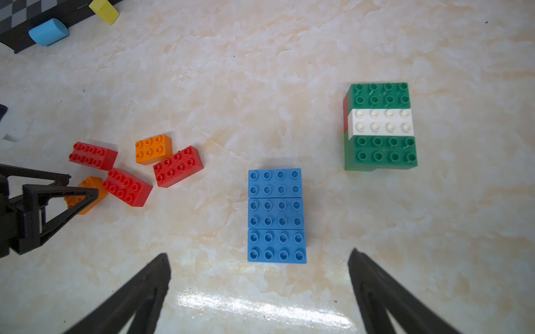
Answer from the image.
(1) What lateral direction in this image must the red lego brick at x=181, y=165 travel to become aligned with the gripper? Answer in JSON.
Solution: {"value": "right"}
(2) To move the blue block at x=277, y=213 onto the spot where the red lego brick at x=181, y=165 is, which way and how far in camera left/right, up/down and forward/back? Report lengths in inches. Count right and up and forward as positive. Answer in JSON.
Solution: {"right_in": -5.2, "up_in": 2.0, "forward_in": 2.1}
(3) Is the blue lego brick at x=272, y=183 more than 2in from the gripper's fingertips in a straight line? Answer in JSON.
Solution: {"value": true}
